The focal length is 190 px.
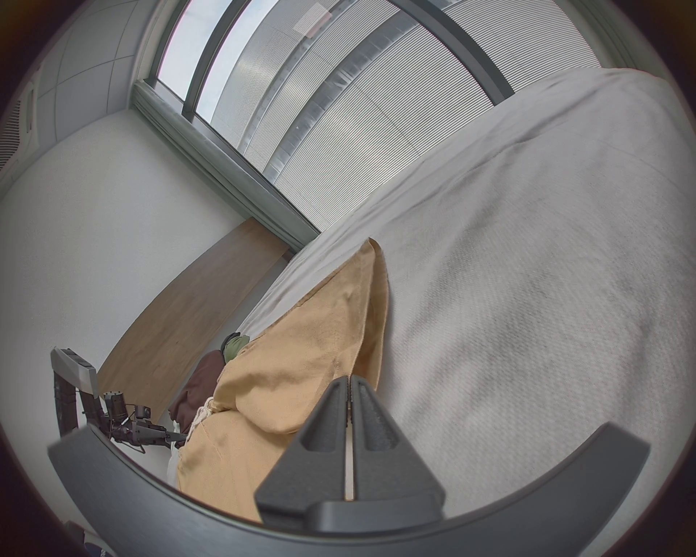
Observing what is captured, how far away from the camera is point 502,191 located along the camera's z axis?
14.5cm

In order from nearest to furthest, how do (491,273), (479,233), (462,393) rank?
(462,393)
(491,273)
(479,233)

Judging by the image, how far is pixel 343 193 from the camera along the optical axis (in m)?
1.12

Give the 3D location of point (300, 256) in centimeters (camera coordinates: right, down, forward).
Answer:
(-29.2, -13.9, 114.5)

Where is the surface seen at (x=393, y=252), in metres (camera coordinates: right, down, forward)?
(0.059, -0.033, 0.234)

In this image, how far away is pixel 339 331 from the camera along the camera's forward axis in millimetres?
170

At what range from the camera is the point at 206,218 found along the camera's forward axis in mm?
1131

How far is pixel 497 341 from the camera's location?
0.246ft

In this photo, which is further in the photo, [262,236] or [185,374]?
[262,236]

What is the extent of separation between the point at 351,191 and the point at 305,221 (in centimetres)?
41.2

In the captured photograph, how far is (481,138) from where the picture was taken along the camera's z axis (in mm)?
298

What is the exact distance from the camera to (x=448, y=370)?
85 millimetres

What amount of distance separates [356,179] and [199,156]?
47.37 inches

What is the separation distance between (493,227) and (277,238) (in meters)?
1.45

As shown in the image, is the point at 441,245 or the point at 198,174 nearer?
the point at 441,245

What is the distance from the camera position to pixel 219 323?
3.001ft

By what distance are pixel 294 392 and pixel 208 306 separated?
1074mm

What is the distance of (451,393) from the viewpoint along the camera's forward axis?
7.5 centimetres

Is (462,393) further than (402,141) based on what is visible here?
No

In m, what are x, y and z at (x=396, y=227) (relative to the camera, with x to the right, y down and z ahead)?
(0.079, -0.082, 0.290)

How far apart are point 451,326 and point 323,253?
0.51 metres

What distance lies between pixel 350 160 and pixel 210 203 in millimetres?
1096

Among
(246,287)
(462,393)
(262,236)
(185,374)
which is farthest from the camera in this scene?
(262,236)
